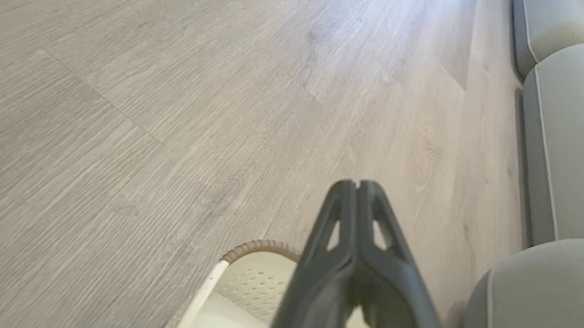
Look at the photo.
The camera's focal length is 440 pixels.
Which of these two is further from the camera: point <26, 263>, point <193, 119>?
Point <193, 119>
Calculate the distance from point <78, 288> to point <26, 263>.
5.4 cm
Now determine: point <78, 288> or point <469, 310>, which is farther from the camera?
Point <469, 310>
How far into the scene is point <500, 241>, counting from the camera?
103.7 cm
